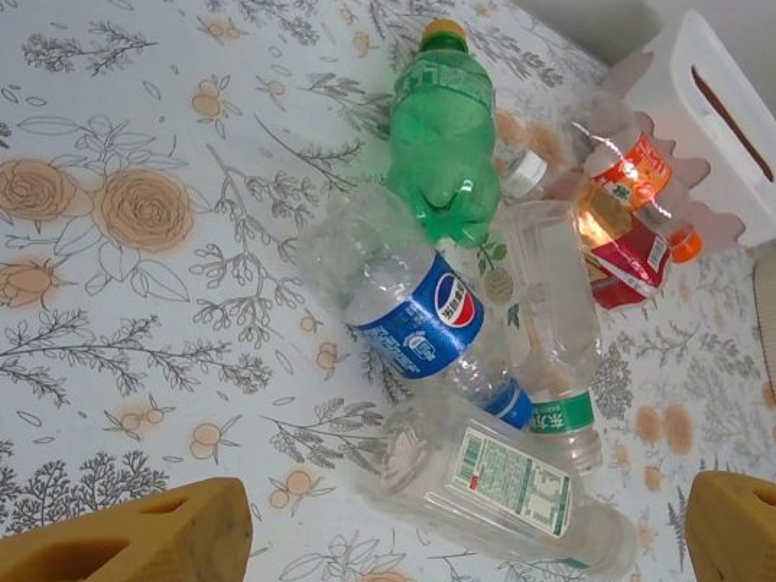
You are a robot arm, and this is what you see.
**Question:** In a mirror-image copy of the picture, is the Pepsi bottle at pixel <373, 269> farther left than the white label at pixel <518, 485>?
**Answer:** no

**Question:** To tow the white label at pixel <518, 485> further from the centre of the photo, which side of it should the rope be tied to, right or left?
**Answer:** right

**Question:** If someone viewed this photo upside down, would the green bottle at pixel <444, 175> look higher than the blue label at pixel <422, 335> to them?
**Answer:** no

